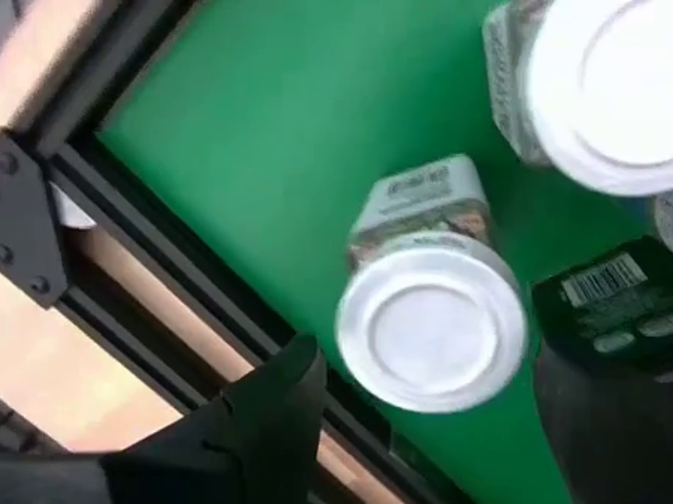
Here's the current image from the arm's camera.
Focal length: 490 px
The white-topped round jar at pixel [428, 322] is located 2.0cm from the end effector's fingertips.
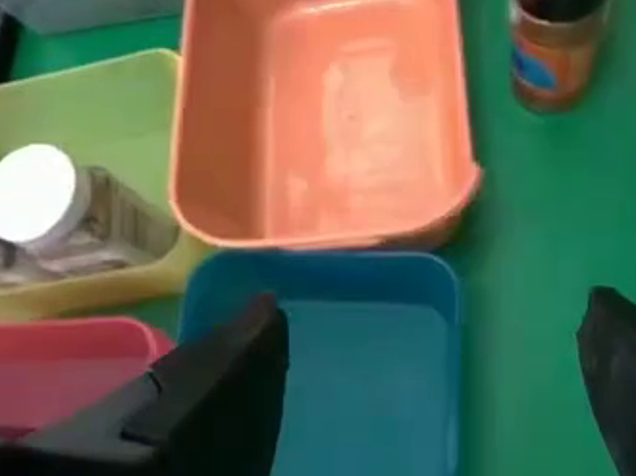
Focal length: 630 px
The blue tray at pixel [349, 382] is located 23.5cm from the end effector's fingertips.
